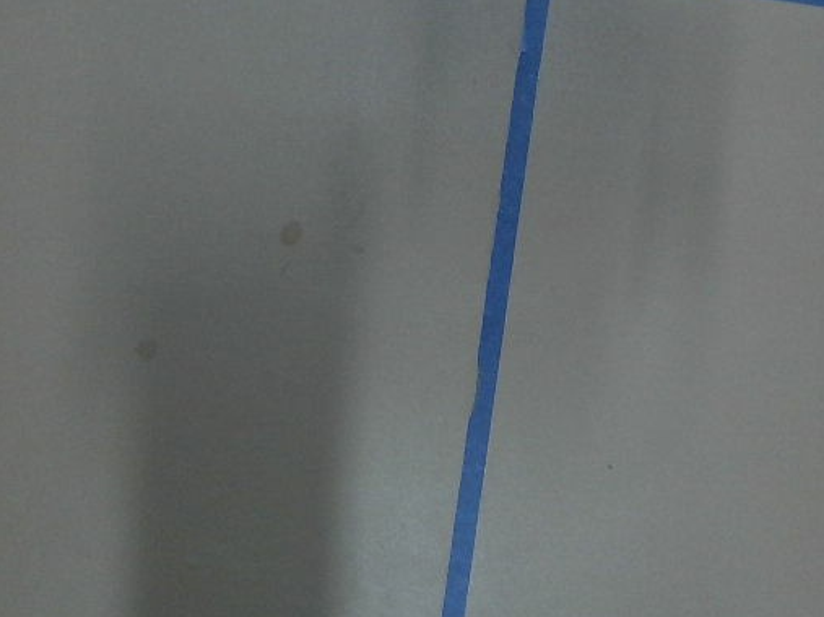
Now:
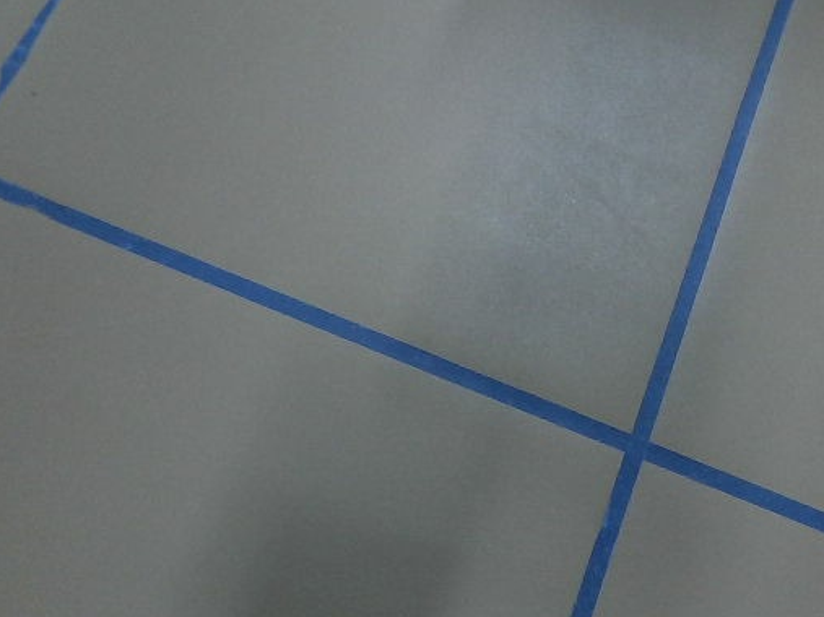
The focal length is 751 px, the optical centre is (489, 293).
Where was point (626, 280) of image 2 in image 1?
out of view
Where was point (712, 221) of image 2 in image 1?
out of view
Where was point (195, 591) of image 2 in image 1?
[88, 227]
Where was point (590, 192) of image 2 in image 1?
out of view
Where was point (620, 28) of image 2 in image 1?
out of view
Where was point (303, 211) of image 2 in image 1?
out of view
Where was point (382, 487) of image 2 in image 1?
[259, 68]
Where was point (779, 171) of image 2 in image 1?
out of view
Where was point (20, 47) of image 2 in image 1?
out of view
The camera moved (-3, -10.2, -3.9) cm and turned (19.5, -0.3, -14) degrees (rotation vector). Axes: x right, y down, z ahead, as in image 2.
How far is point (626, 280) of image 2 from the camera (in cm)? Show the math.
Same point in image 1: out of view, so can't triangulate
Estimated depth ≈ 41.5 cm
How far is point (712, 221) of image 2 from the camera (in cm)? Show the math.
Same point in image 1: out of view, so can't triangulate
Estimated depth ≈ 42.9 cm
